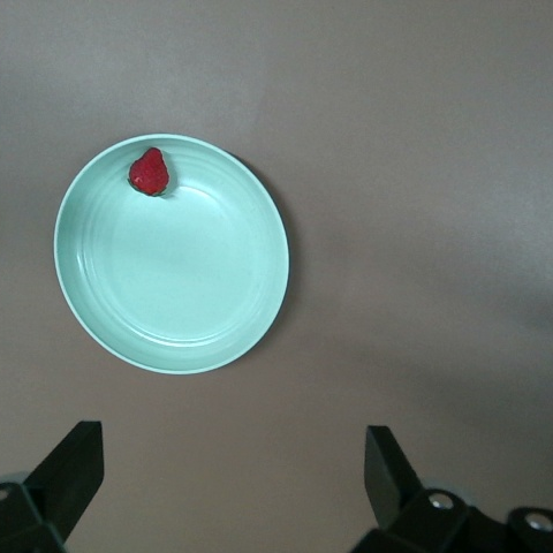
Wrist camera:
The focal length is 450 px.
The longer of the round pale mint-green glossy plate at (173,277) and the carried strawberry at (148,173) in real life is the round pale mint-green glossy plate.
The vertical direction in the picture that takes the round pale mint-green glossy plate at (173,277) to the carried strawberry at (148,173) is up.
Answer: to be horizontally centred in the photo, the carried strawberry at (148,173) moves right.
